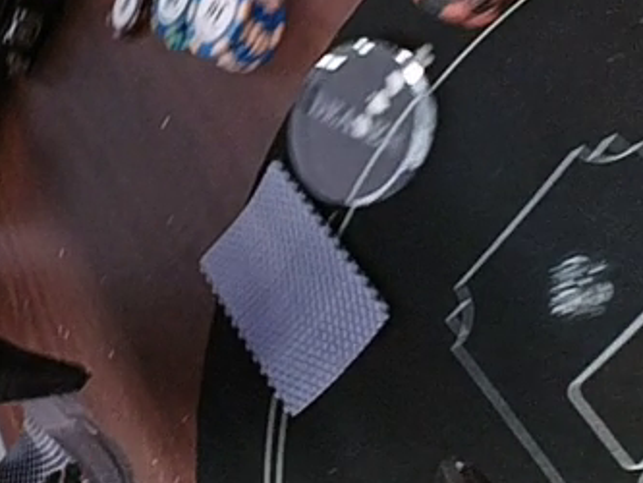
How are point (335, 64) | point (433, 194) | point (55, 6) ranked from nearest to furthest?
point (433, 194) → point (335, 64) → point (55, 6)

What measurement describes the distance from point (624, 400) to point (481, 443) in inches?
1.93

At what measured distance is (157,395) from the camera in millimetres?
317

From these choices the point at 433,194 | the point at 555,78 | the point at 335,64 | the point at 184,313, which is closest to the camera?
the point at 555,78

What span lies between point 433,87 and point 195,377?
16.9 cm

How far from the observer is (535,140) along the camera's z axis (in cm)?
19.8

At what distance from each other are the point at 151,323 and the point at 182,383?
0.125 feet

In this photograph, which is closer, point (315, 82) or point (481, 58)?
point (481, 58)

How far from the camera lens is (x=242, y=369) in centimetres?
27.4

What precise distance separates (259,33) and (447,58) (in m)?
0.091

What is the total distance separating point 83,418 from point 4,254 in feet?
0.970

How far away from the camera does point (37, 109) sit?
437 millimetres

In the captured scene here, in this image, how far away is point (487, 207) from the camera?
0.681ft

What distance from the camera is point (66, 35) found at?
42.0cm

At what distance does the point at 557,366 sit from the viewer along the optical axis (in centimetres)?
18.8

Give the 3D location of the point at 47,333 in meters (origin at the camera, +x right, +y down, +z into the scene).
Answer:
(-0.176, 0.063, 0.399)

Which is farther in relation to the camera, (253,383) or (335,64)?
(253,383)

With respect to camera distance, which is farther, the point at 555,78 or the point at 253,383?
the point at 253,383

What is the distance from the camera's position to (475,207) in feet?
0.688

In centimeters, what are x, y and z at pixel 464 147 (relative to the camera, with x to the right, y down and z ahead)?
(4.8, -3.0, 21.4)

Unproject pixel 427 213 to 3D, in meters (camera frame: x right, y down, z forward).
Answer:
(0.036, -0.009, 0.222)

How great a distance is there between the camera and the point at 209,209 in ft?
0.985
